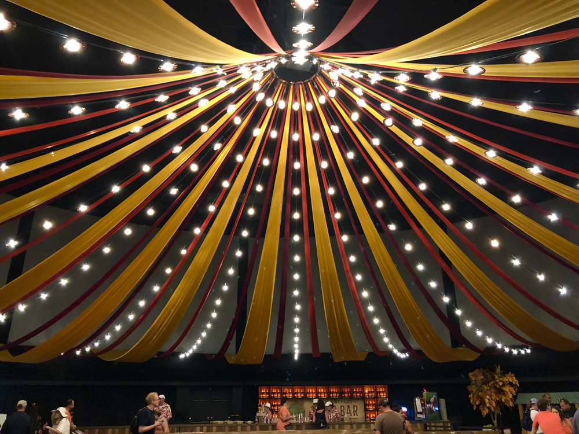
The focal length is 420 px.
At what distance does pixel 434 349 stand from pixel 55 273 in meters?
6.07

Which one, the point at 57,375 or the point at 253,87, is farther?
the point at 57,375

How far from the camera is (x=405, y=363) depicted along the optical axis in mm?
9539

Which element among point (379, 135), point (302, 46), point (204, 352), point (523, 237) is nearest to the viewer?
point (302, 46)

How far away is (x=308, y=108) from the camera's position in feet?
17.3

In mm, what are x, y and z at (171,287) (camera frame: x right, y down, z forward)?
(-2716, 1622, 9656)

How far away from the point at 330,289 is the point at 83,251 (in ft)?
12.1

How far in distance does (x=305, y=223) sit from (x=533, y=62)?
371cm

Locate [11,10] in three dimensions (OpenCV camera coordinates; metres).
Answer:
(-3.15, -2.34, 4.76)

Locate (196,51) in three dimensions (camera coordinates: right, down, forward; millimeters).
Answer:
(-814, -1453, 3668)

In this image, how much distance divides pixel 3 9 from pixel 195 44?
9.59 feet

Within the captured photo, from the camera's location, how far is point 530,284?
8.90 metres

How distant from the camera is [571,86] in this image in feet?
20.2

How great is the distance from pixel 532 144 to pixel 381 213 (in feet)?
11.7

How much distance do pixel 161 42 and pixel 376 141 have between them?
2929mm

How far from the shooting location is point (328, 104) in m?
6.03

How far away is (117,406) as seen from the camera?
8.90 meters

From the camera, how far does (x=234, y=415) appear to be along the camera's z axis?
9.44 m

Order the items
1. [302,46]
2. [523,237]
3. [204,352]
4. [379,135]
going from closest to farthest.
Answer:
[302,46], [523,237], [379,135], [204,352]

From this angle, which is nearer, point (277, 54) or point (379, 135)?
point (277, 54)

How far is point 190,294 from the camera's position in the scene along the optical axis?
22.1 feet

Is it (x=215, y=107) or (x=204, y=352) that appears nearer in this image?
(x=215, y=107)

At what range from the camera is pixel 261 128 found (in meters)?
5.55
